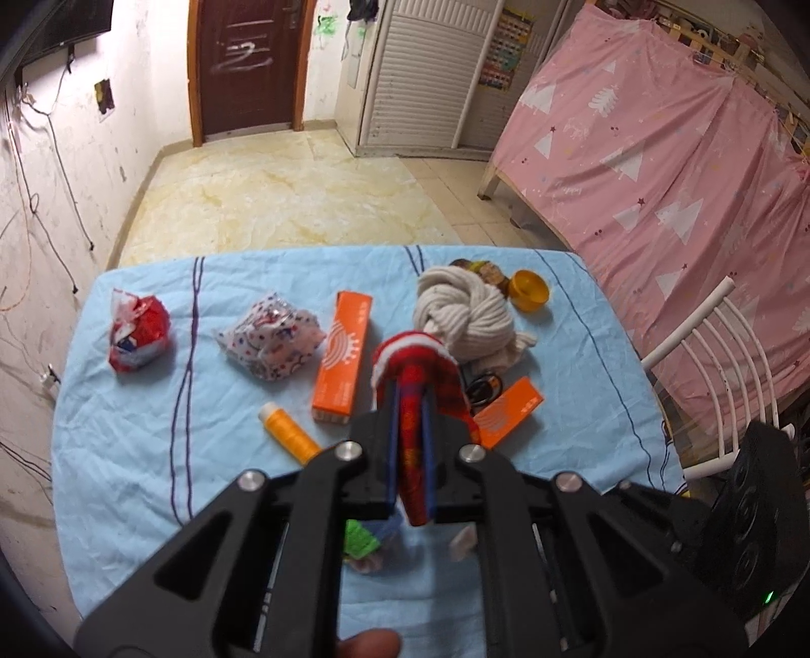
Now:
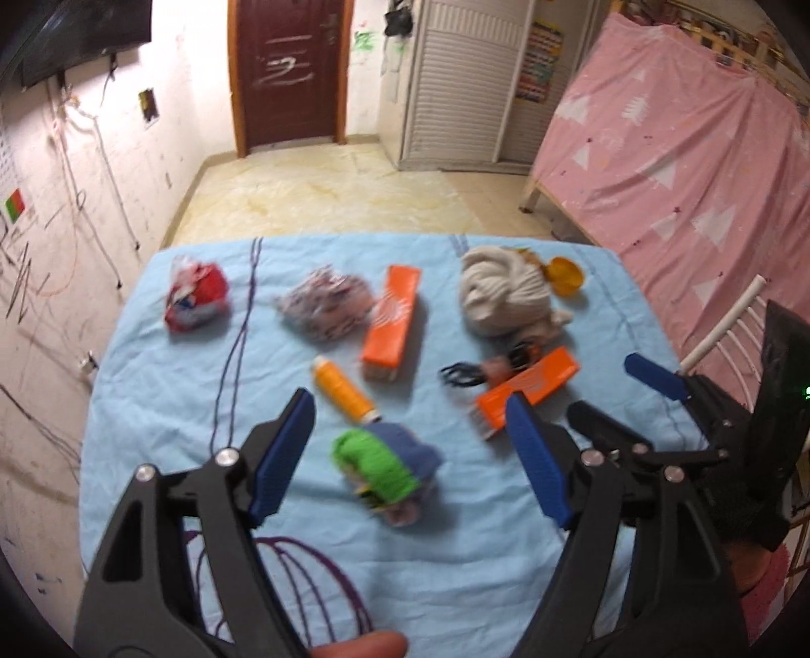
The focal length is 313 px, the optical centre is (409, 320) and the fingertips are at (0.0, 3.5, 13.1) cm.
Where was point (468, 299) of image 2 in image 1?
[425, 330]
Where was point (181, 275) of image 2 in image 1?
[121, 310]
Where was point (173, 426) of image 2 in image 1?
[133, 480]
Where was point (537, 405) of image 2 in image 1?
[499, 443]
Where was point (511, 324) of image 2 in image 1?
[471, 357]
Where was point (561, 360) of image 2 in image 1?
[524, 392]
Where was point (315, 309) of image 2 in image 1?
[260, 349]
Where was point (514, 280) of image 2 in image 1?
[474, 308]
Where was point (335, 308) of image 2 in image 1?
[281, 347]
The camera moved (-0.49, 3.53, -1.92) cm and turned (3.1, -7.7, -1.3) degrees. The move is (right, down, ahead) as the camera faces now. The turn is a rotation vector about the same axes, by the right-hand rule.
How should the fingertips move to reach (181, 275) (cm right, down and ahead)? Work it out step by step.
Match in image 1: (121, 310)
Lens distortion: too large to triangulate
Depth ≈ 20.4 cm
Right of the camera ≈ -18.6 cm
Down from the camera ≈ -3.7 cm
Offset = (right, down, depth) - fingertips = (-18.6, -3.7, 20.4) - (0.0, 3.5, 13.1) = (-18.6, -7.2, 7.3) cm
Would the fingertips close on that exact spot? no
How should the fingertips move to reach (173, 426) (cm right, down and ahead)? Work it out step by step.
Match in image 1: (133, 480)
Lens distortion: too large to triangulate
Depth ≈ 16.1 cm
Right of the camera ≈ -16.3 cm
Down from the camera ≈ 7.4 cm
Offset = (right, down, depth) - fingertips = (-16.3, 7.4, 16.1) - (0.0, 3.5, 13.1) = (-16.3, 3.9, 3.0) cm
Would the fingertips close on that exact spot? no
